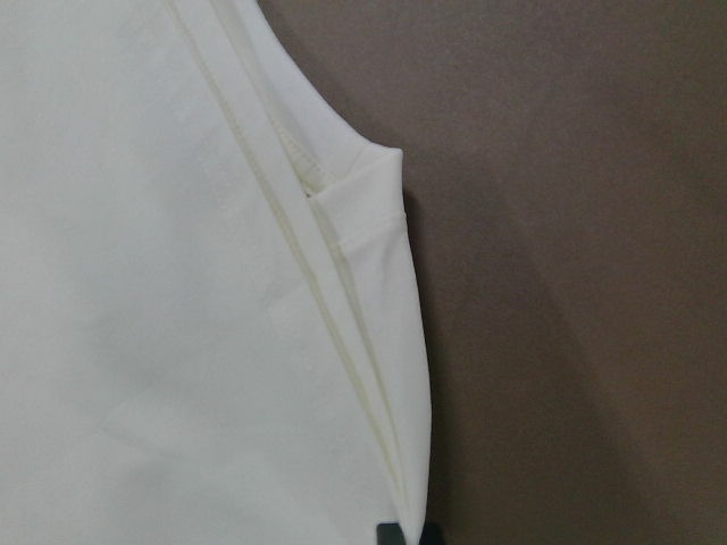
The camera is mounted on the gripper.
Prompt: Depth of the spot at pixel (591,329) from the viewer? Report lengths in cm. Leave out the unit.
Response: 17

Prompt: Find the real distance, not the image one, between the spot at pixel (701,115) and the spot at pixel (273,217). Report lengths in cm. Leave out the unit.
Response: 15

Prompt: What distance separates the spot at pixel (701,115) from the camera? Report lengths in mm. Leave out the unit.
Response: 168

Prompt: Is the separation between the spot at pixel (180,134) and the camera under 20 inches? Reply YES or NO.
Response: YES

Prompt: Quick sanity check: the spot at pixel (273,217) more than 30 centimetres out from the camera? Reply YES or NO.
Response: NO

